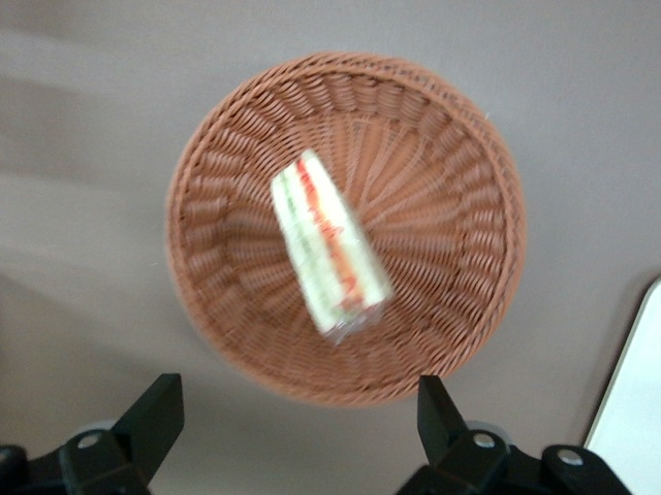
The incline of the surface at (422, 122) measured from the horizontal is 65 deg.
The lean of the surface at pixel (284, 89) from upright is 27 deg.
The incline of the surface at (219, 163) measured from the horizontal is 61 deg.
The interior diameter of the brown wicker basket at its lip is 27.2 centimetres.
